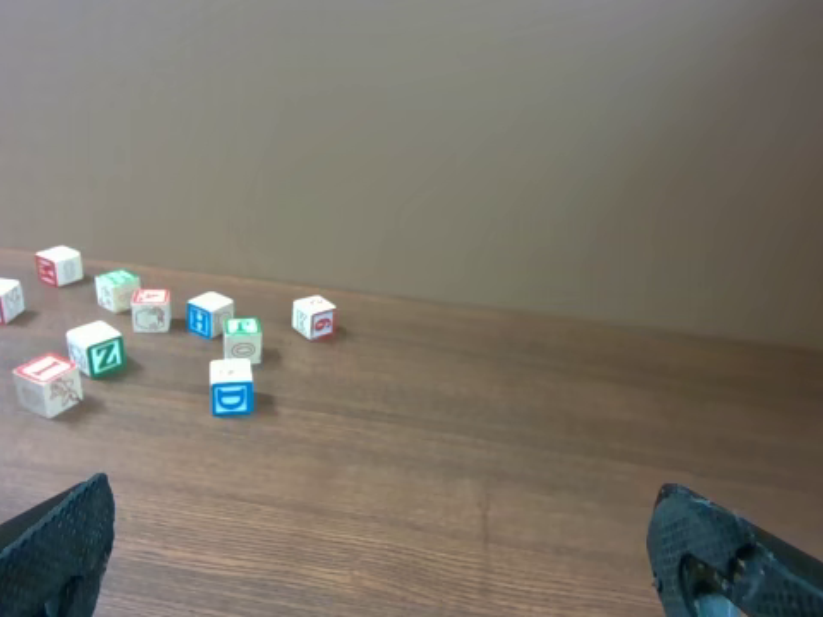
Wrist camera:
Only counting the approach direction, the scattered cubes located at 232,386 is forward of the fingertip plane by 265 millimeters.
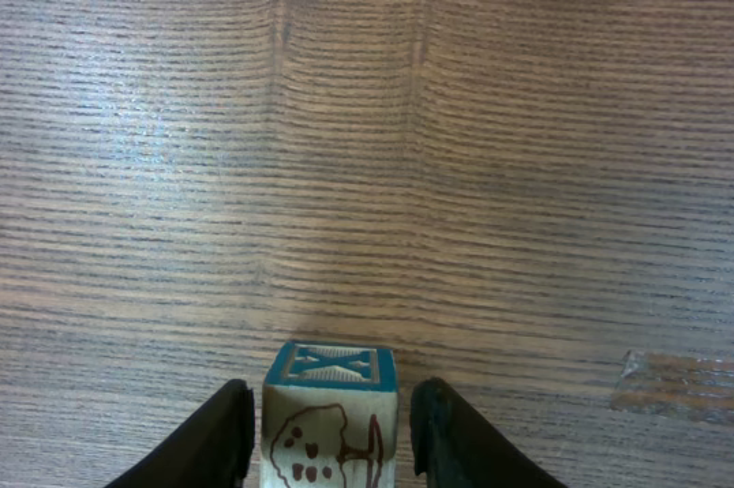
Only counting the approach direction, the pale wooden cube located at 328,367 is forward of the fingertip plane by 10 millimeters.
